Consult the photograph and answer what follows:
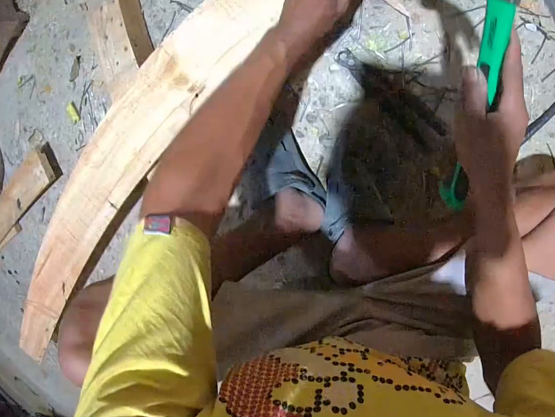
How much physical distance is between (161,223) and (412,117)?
429mm

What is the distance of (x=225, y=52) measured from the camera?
0.41 metres

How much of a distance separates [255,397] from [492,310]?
0.912 ft

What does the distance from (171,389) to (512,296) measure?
13.91 inches

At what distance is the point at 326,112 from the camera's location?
513 millimetres

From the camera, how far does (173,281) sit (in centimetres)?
22.3

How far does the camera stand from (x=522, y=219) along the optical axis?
0.33 meters

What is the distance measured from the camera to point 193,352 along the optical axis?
209mm

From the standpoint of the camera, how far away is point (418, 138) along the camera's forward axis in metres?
0.48

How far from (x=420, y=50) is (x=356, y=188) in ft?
0.86

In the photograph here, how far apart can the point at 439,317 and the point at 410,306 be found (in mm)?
45

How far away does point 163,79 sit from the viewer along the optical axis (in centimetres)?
43.2

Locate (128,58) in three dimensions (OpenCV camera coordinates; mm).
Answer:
(-272, -256, 452)

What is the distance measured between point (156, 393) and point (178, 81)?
40.7 cm

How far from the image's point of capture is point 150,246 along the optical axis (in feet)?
0.77

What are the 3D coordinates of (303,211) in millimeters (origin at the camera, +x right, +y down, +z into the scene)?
(41, 5, 496)

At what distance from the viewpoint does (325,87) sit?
495 mm

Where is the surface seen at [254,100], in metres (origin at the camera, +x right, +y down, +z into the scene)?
(-0.028, -0.112, 0.315)

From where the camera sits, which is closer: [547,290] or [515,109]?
[515,109]
